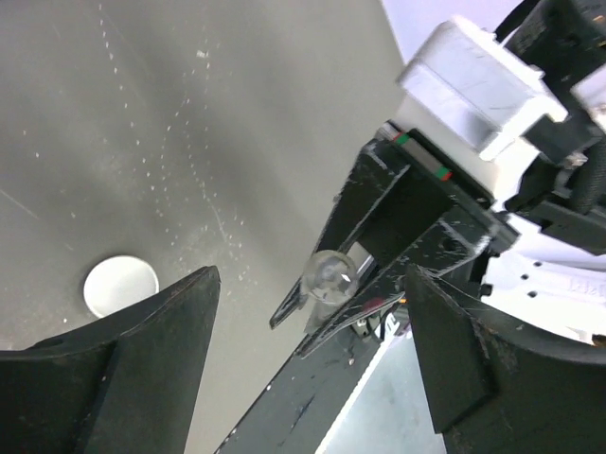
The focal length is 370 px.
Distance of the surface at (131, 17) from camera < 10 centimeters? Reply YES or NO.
NO
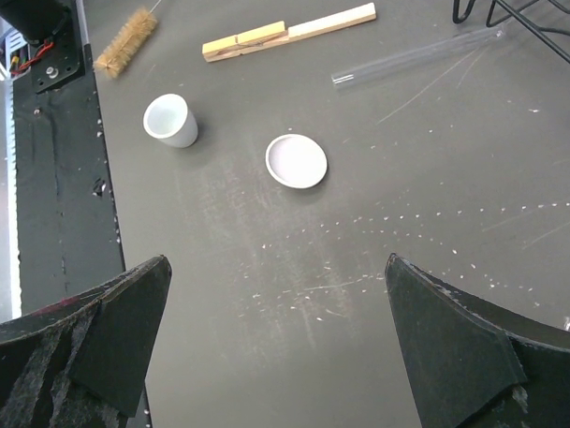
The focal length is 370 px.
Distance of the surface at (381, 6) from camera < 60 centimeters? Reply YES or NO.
YES
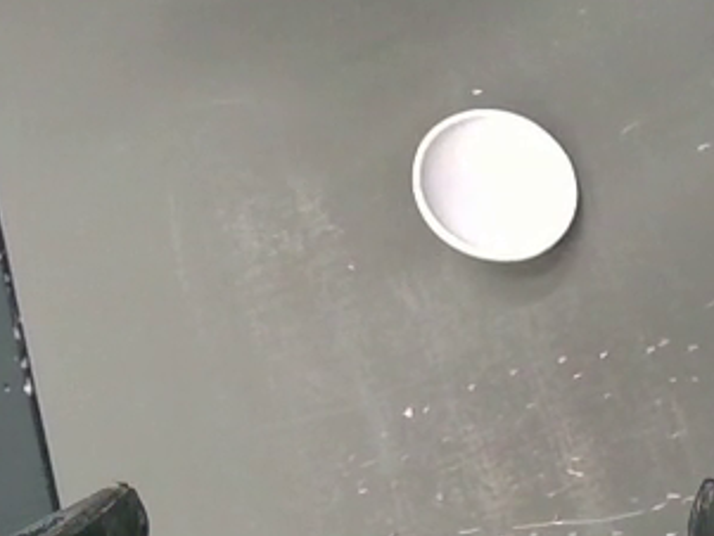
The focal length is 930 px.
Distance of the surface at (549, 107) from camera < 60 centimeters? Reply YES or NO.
YES
